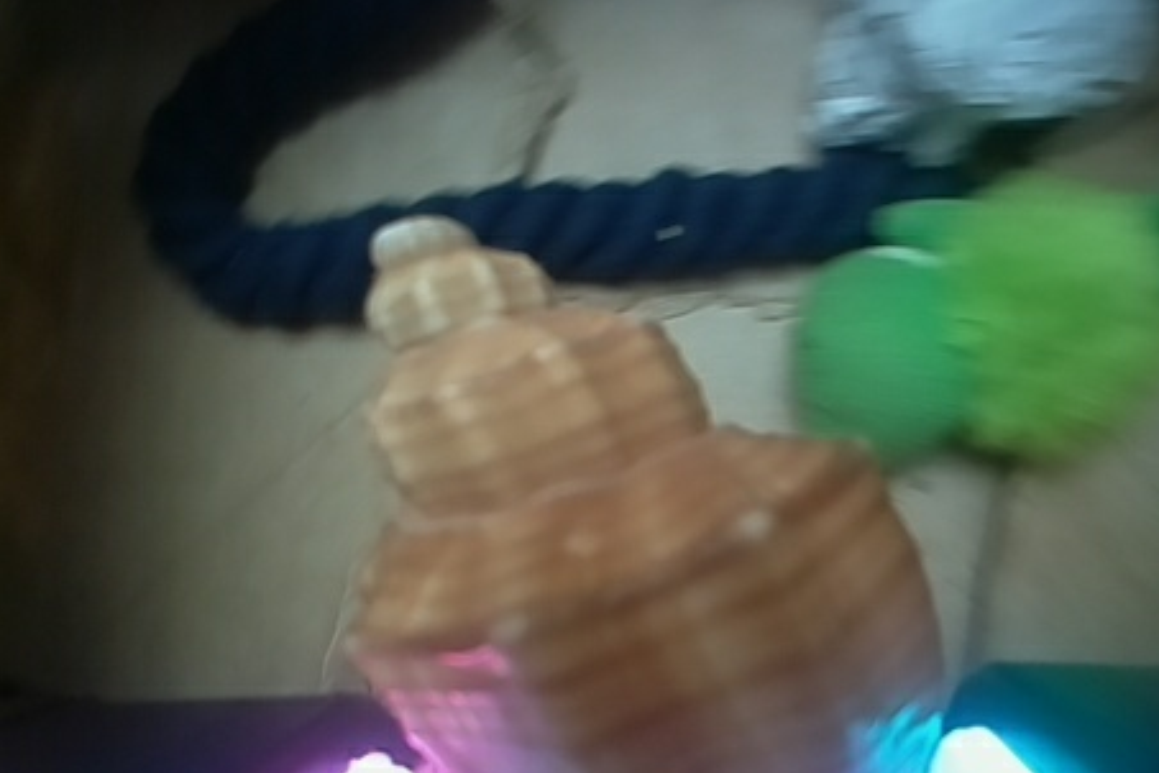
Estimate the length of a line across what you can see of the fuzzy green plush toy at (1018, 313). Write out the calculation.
True size ≈ 4.3 cm
Edges: (1012, 178), (1025, 457)
Apparent size = √((1025 - 1012)² + (457 - 178)²) = 279 px
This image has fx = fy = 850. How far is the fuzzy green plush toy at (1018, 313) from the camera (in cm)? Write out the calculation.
Distance = focal length · true size / apparent size = 850 · 4.3 / 279 = 13.1 cm
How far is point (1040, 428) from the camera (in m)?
0.13
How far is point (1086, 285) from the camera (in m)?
0.12
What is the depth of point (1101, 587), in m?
0.15
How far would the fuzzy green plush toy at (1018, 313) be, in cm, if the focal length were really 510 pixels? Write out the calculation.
Distance = focal length · true size / apparent size = 510 · 4.3 / 279 = 7.9 cm
